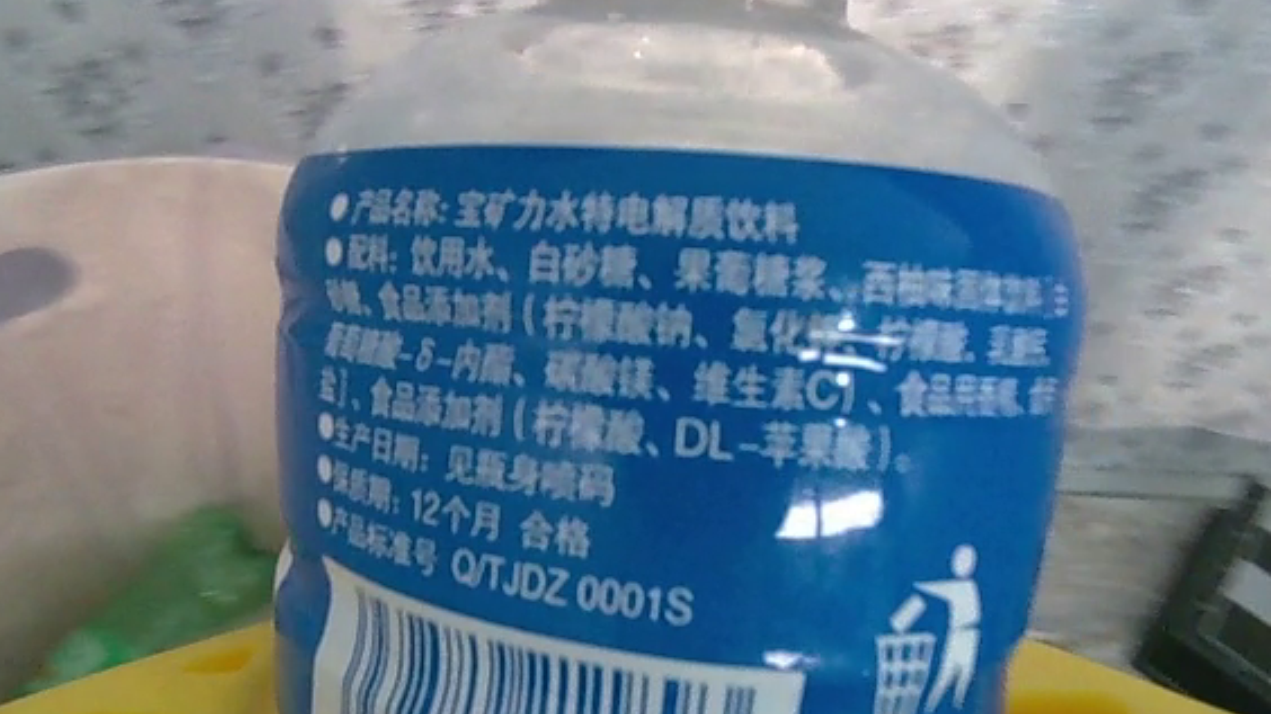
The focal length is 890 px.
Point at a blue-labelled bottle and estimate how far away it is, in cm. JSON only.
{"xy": [681, 327], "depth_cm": 5.9}
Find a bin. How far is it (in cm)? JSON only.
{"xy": [50, 338], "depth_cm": 30.7}
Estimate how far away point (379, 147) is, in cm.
6.8
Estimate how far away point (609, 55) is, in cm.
7.0
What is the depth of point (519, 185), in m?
0.062
